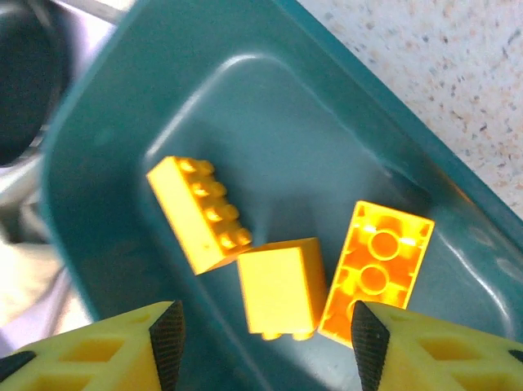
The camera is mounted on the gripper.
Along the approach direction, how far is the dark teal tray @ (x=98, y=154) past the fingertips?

4.4 in

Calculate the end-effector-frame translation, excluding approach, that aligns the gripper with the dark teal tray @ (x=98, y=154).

3.9 in to the left and 0.5 in up

